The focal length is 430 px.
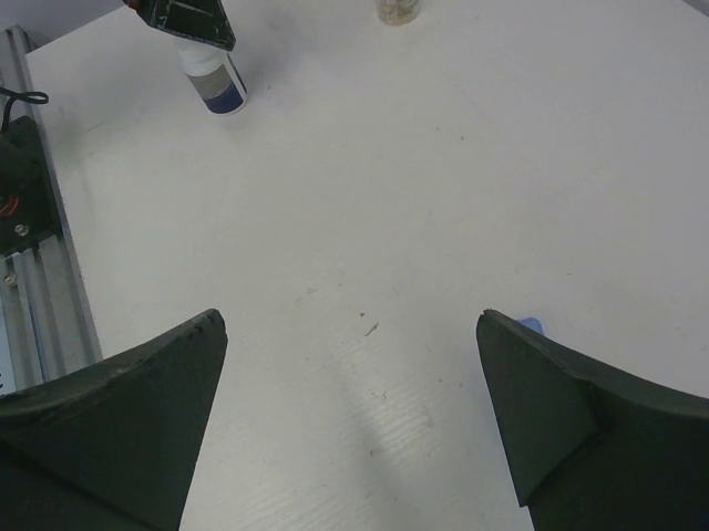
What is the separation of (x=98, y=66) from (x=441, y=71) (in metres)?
0.46

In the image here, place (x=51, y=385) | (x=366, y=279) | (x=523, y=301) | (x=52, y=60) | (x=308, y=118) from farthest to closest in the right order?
(x=52, y=60), (x=308, y=118), (x=366, y=279), (x=523, y=301), (x=51, y=385)

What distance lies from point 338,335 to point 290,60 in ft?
1.14

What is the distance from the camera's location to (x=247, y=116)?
49.2cm

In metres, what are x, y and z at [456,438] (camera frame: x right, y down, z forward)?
(0.077, 0.129, 0.327)

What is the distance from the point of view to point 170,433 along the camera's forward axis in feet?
0.36

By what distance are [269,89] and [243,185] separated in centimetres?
13.4

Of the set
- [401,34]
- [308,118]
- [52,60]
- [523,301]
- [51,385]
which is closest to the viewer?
[51,385]

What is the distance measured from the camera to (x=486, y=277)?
1.224 ft

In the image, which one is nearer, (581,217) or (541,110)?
(581,217)

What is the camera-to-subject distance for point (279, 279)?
40.4 cm

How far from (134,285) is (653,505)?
1.476 ft

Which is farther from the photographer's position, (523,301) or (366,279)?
(366,279)

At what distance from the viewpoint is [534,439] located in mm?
105

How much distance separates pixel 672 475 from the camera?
0.201ft

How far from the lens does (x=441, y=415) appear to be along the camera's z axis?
0.34 m

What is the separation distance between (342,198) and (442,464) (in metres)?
0.25

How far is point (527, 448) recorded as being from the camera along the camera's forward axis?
10.9 centimetres

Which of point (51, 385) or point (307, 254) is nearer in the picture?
point (51, 385)

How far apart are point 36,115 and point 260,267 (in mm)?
409

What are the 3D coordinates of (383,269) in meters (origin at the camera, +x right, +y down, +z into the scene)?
(0.025, 0.001, 0.391)

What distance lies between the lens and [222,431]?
0.36m

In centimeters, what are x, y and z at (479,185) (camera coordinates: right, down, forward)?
(11.7, -7.9, 41.0)
